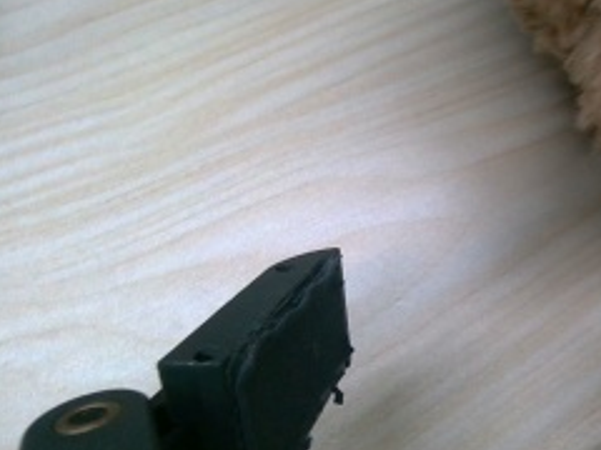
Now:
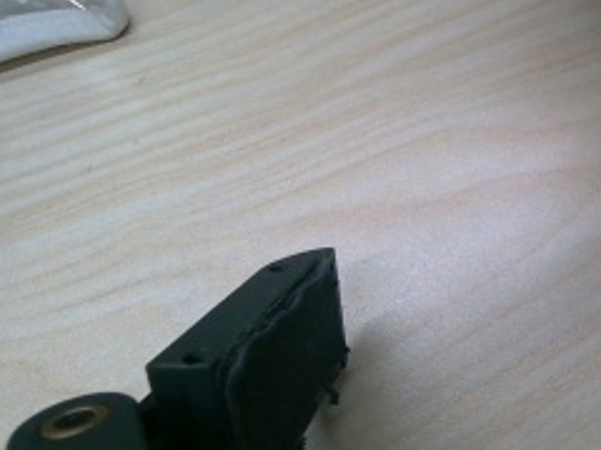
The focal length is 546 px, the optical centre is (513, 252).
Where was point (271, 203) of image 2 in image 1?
[143, 257]
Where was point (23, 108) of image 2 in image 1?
out of view
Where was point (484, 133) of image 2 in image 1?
[355, 183]
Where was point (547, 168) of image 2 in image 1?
[413, 218]
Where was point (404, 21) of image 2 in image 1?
[279, 65]
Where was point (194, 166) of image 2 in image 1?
[58, 219]
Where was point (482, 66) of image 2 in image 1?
[355, 114]
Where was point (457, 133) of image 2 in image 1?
[329, 183]
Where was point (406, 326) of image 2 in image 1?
hidden
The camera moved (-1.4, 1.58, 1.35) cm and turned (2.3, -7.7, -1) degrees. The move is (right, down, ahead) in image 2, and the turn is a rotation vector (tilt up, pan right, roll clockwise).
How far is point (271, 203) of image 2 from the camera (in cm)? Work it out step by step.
Same point in image 1: (143, 257)
Lens distortion: small
Corrected for the turn = (143, 257) rotated by (-2.3, 7.7, 1) degrees = (241, 272)
Shift in y = 272 - 203 = 69 px
Pixels from centre = 272 - 252 = 20 px
Depth = (focal length * move down - pixels from centre * move ahead) / shift = (546 * 1.58 - 20 * 1.35) / 69 = (862.68 - 27) / 69 = 835.68 / 69 = 12.1 cm
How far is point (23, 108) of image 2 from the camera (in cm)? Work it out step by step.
Same point in image 1: out of view, so can't triangulate
Estimated depth ≈ 13.3 cm
